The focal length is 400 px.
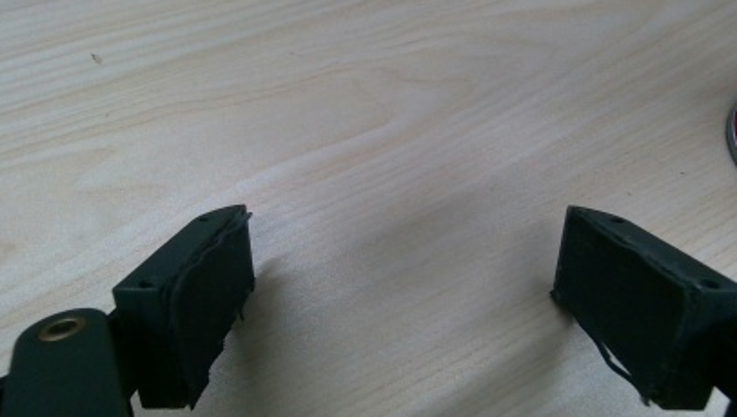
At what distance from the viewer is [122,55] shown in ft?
0.476

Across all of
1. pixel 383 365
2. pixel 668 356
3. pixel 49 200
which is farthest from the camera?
pixel 49 200

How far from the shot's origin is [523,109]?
13.1 cm

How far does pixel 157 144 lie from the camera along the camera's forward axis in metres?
0.125

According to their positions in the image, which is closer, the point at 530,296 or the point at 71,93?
the point at 530,296

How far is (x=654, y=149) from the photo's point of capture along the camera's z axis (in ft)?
0.401

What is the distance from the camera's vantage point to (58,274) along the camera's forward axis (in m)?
0.105

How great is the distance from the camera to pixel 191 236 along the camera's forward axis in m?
0.074

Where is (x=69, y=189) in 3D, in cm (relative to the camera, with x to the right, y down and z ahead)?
(-8.9, -0.6, 11.7)

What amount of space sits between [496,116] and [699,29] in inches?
3.75

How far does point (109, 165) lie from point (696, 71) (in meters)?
0.200

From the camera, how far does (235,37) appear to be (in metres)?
0.149

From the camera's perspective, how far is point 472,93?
134 millimetres

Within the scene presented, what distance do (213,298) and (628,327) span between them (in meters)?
0.074

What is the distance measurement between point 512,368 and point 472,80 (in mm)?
94

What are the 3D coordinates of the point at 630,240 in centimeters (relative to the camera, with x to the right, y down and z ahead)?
(4.8, 0.6, 7.1)

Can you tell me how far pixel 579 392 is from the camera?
9.0 centimetres

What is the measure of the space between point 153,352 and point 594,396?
0.302ft

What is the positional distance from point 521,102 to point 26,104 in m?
0.168

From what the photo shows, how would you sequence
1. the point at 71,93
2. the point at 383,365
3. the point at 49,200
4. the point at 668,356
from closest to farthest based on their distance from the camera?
1. the point at 668,356
2. the point at 383,365
3. the point at 49,200
4. the point at 71,93

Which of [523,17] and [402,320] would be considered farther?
[523,17]

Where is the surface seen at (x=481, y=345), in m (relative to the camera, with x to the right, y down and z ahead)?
(0.028, 0.033, 0.095)

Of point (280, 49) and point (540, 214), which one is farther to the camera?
point (280, 49)
